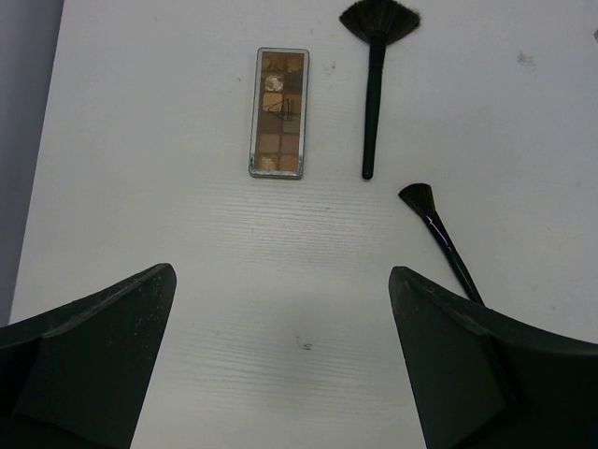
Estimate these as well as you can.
From the viewpoint of someone standing in front of the camera but facing toward the lens, on which side, left or right, does the slim angled brush seen at (439,238) sit relative to the brown-gold palette seen at (279,112)?
Answer: left
A horizontal scan of the image sees the brown-gold palette seen at (279,112) before the slim angled brush seen at (439,238). At which edge, right or left, does the scan finish?
Answer: right
